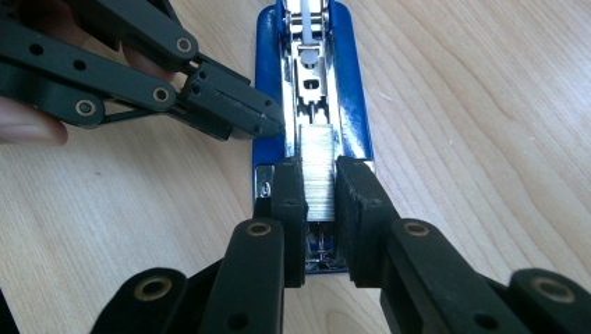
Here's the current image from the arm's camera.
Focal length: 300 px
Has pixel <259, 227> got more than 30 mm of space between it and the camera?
yep
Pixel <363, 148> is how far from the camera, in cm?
14 cm
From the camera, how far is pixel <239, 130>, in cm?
12 cm
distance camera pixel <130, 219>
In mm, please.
148 mm
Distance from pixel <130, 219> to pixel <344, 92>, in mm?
121 mm
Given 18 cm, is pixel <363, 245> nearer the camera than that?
yep
